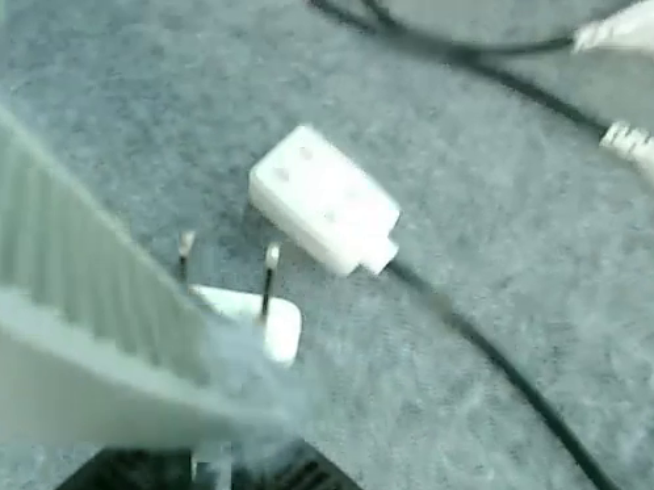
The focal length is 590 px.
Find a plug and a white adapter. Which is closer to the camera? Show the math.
Plug: at (631, 143), depth ≈ 22.6 cm
White adapter: at (310, 189), depth ≈ 19.9 cm
Compare the depths: 19.9 < 22.6
Closer to the camera: white adapter
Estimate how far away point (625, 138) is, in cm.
22.7
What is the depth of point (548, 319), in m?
0.21
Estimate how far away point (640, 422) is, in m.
0.20
